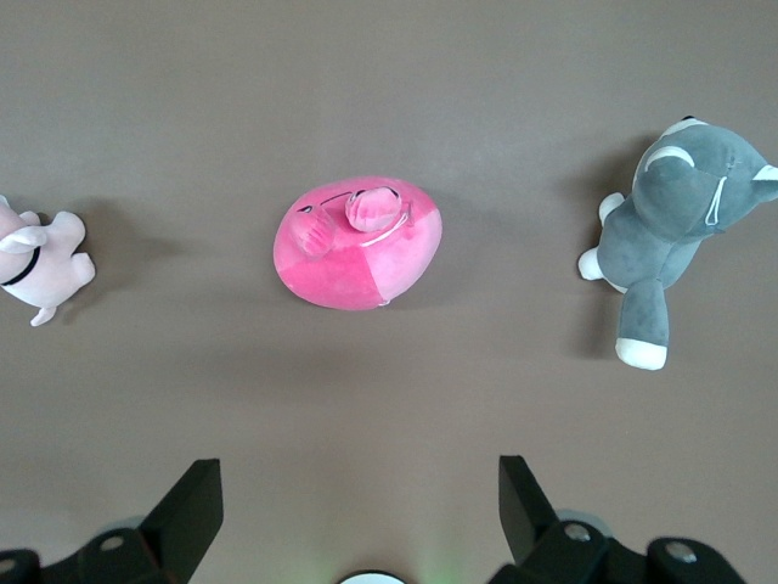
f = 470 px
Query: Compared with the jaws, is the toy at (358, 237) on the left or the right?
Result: left
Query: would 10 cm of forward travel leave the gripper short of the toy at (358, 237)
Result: yes
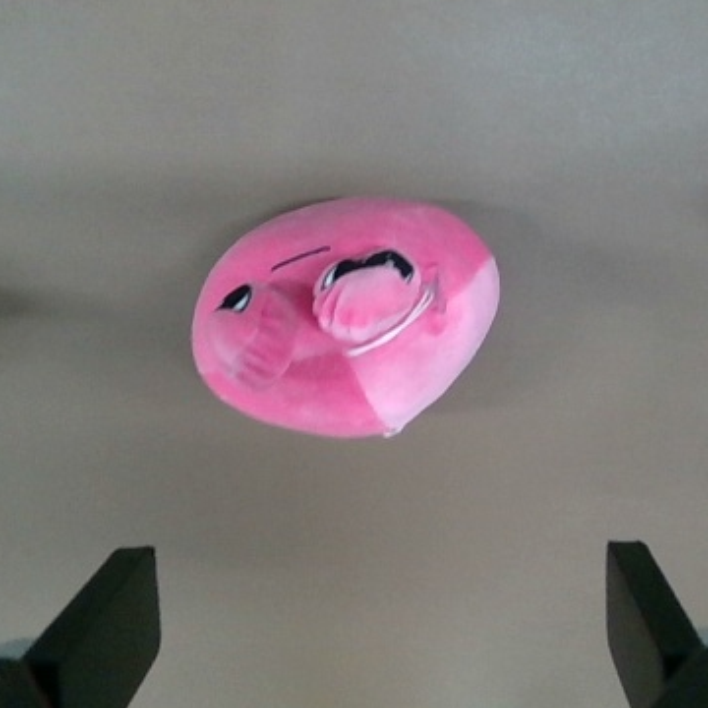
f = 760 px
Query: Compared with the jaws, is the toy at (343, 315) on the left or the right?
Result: left
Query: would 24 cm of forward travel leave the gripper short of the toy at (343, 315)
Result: no
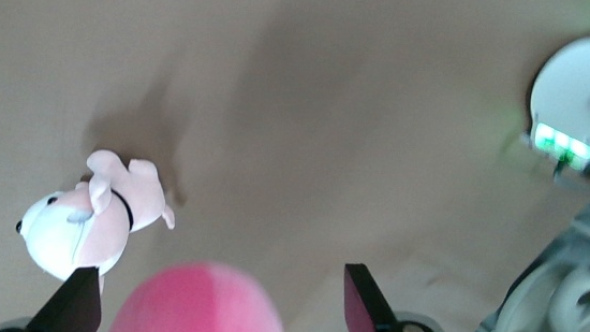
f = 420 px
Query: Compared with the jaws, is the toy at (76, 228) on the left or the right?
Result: left
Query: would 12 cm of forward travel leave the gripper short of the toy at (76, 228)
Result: yes
